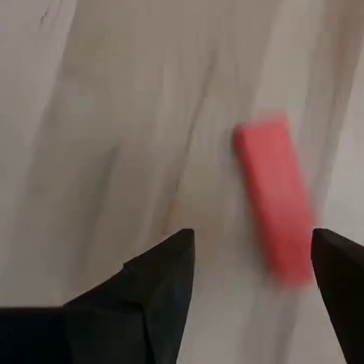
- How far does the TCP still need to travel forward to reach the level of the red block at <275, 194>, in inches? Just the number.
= 1.6
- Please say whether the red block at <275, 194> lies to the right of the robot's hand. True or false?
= true
